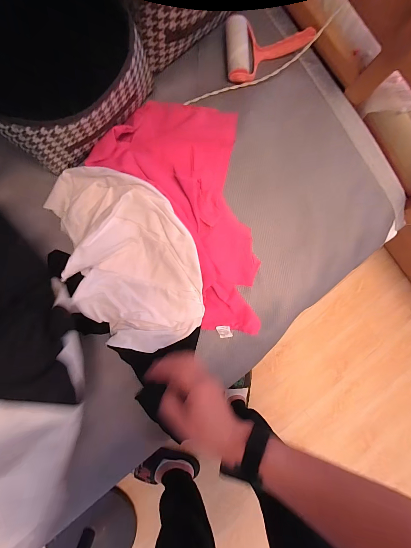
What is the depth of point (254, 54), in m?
0.510
